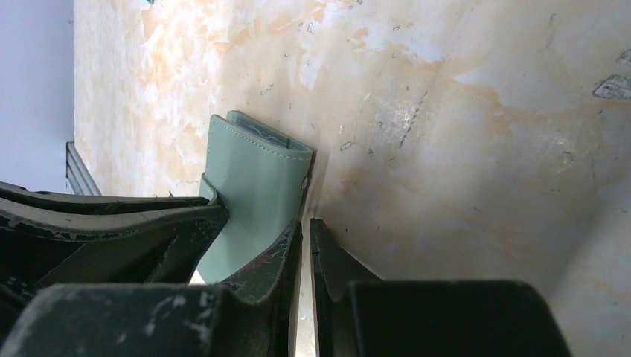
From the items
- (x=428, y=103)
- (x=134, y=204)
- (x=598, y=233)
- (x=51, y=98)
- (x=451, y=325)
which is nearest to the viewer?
(x=451, y=325)

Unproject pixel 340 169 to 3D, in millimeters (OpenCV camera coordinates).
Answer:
(11, -5, 142)

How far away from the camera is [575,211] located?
0.086 metres

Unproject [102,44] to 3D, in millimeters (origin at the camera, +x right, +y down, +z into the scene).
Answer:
(-265, -169, 395)

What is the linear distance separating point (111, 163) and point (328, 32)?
1.222ft

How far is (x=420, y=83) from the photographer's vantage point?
0.114 meters

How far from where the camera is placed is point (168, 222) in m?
0.137

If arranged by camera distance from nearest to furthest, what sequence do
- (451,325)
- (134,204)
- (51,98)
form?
1. (451,325)
2. (134,204)
3. (51,98)

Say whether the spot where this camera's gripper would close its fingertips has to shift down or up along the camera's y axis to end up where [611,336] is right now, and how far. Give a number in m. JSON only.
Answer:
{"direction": "down", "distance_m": 0.020}

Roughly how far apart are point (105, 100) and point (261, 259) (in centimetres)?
41.6

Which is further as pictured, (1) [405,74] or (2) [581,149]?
(1) [405,74]

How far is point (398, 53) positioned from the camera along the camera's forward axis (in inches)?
4.67

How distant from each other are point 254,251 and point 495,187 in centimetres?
12.1

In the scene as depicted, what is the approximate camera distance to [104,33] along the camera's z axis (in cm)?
38.5

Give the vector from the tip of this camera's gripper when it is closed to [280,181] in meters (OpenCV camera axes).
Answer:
(-0.013, -0.020, 0.003)

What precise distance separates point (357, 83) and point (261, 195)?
71mm

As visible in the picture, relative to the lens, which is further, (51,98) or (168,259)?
(51,98)

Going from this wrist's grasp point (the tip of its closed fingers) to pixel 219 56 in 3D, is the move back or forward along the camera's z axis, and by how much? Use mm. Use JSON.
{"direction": "forward", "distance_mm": 57}

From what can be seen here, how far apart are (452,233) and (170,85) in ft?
0.795

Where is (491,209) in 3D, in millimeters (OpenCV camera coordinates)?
(55, 9, 100)

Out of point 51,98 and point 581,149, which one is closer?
point 581,149

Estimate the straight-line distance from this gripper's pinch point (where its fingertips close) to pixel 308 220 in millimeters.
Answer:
10

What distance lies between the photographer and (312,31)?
14.8 cm

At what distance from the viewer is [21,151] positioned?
1.820ft

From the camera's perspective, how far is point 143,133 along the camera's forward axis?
31.2 cm

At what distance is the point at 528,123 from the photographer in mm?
92

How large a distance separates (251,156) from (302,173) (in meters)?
0.029
